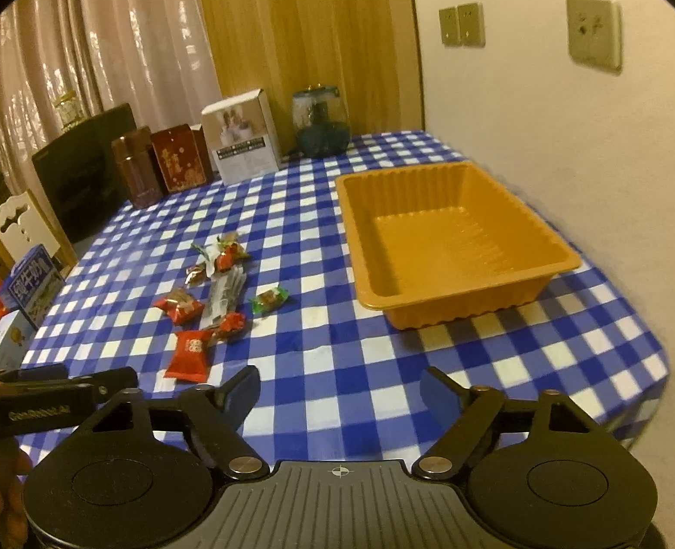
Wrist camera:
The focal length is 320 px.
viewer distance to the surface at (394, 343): 28.7 cm
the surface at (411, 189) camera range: 44.7 cm
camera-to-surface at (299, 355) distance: 29.3 cm
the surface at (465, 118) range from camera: 57.9 cm
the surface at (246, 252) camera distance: 45.0 cm
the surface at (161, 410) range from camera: 7.3 cm
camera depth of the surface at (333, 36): 62.5 cm
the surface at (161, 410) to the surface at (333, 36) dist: 82.2 cm
